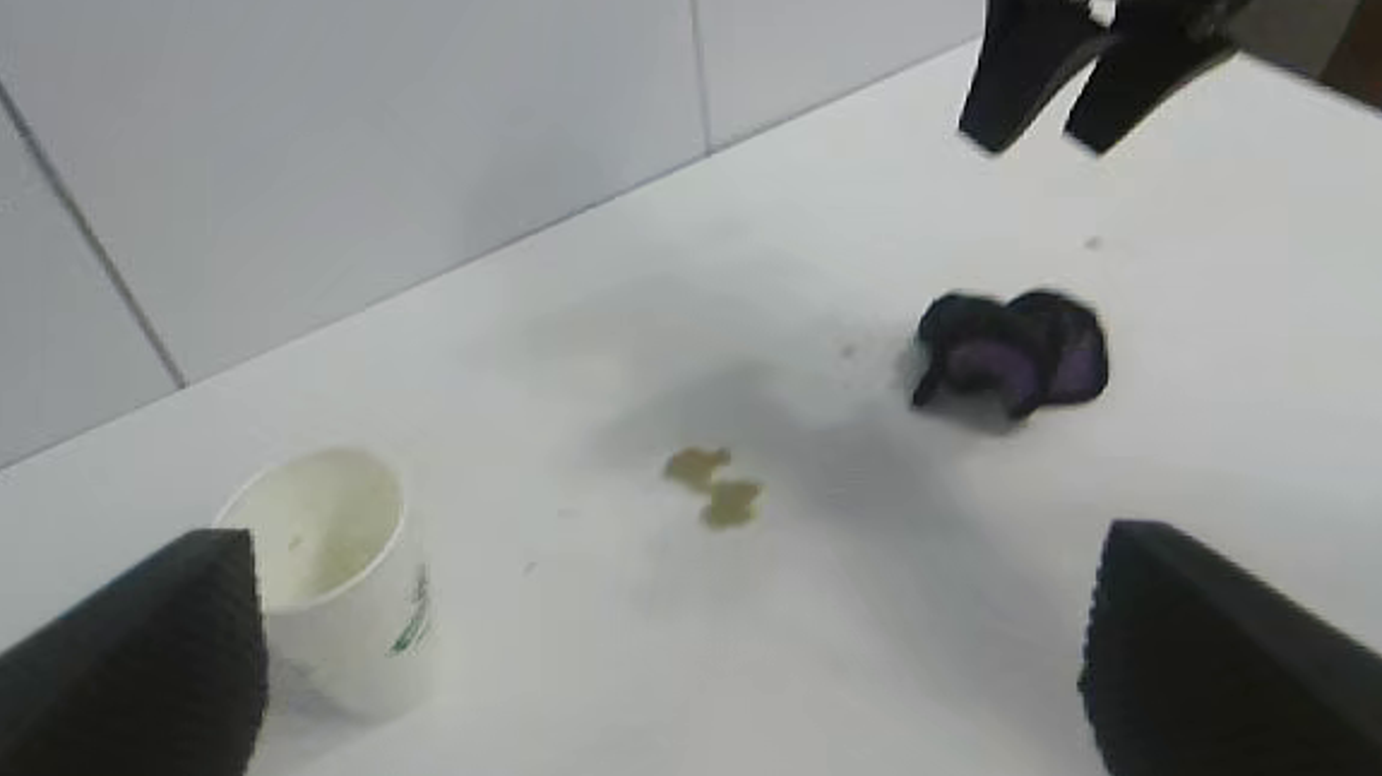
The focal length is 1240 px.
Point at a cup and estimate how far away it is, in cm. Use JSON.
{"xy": [328, 517], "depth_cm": 59.7}
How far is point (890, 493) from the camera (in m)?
0.673
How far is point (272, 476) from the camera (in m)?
0.571
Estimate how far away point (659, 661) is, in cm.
60.5
